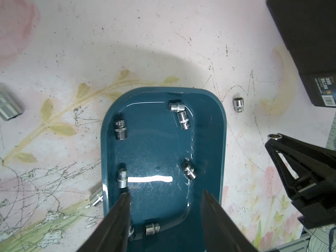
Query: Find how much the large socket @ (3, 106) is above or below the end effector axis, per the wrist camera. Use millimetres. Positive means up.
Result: +35
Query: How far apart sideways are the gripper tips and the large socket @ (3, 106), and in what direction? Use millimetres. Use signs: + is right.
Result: -171
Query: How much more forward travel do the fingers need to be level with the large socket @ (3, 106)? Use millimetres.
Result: 77
